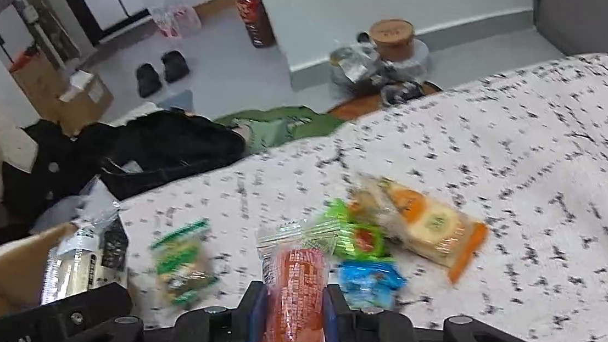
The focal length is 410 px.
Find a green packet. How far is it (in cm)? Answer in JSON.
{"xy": [359, 241], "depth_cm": 28.4}
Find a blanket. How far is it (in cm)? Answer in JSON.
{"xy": [591, 169], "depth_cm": 23.7}
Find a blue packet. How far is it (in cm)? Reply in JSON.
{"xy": [365, 283], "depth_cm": 25.1}
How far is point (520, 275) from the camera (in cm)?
23.7
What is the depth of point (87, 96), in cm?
170.6
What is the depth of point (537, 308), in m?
0.218
